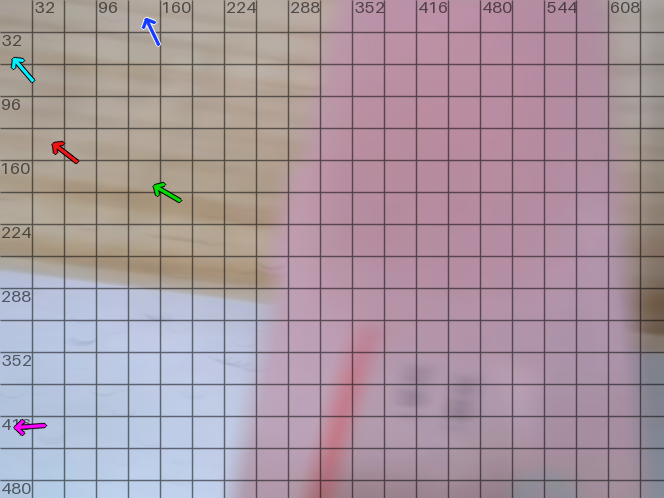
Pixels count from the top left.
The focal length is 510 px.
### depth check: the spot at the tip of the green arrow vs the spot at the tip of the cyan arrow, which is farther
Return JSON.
{"answer": "spot at the tip of the cyan arrow"}

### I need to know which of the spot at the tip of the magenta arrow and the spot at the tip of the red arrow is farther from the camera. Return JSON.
{"answer": "spot at the tip of the magenta arrow"}

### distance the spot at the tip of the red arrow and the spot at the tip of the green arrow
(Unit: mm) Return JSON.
{"answer_mm": 36}

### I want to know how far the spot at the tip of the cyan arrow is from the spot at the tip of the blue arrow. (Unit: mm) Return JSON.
{"answer_mm": 43}

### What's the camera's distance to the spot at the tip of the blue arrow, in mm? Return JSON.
{"answer_mm": 190}

